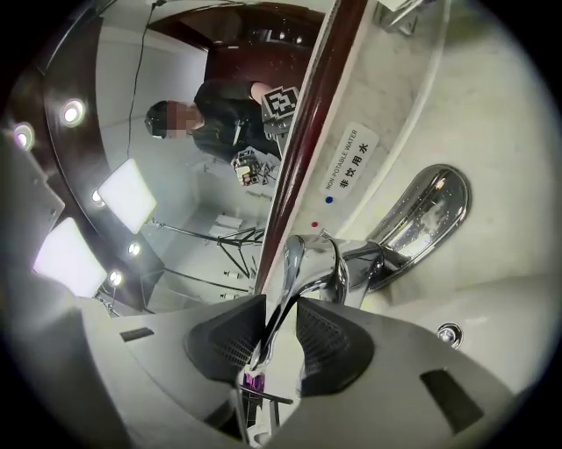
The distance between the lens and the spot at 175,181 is 135.4 cm.
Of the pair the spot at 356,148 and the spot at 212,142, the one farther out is the spot at 212,142.
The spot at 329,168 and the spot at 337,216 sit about 8.2 cm from each other.
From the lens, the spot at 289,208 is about 20.1 cm away.
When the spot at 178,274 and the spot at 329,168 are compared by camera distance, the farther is the spot at 178,274.
